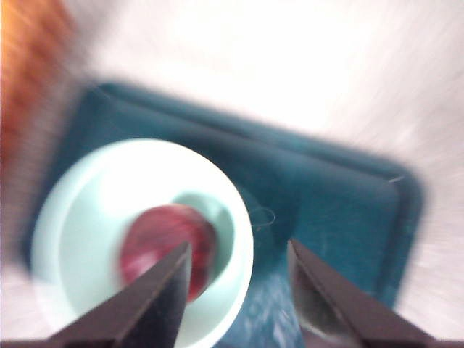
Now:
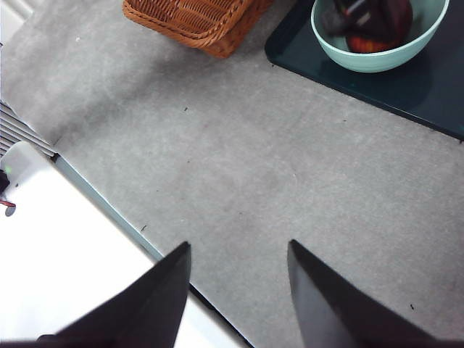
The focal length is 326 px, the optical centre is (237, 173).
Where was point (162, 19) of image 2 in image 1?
out of view
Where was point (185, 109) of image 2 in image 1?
out of view
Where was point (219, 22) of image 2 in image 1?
out of view
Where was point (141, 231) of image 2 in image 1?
out of view
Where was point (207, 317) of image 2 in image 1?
out of view
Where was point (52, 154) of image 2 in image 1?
out of view
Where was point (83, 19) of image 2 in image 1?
out of view
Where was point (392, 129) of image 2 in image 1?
out of view
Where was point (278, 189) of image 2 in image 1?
out of view
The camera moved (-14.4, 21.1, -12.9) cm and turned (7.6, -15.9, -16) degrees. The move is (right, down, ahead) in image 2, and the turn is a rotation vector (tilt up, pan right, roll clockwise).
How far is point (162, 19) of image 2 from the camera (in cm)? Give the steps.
Match in image 1: out of view, so can't triangulate
Depth ~ 47.9 cm
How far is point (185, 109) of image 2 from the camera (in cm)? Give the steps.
Match in image 1: out of view, so can't triangulate
Depth ~ 41.8 cm
